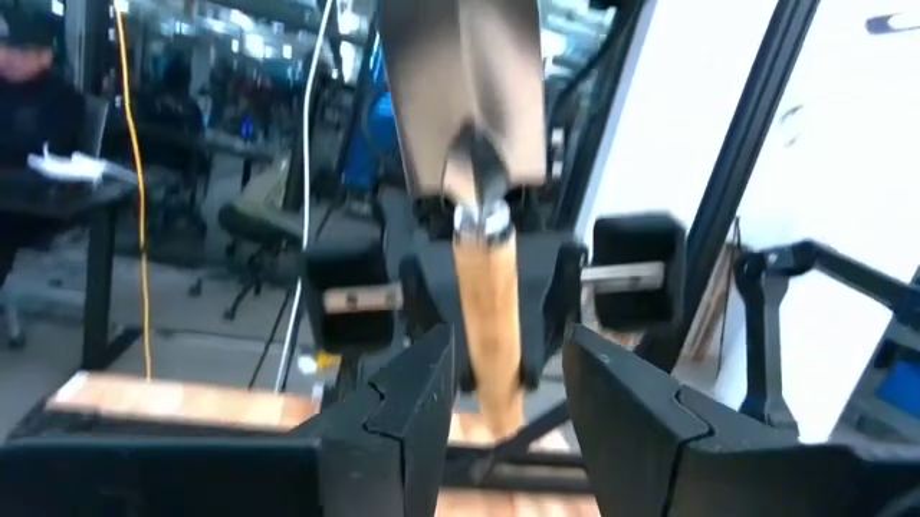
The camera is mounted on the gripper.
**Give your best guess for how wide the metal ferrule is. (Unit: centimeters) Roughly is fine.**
1

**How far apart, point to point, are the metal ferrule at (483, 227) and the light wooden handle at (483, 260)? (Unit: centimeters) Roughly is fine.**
1

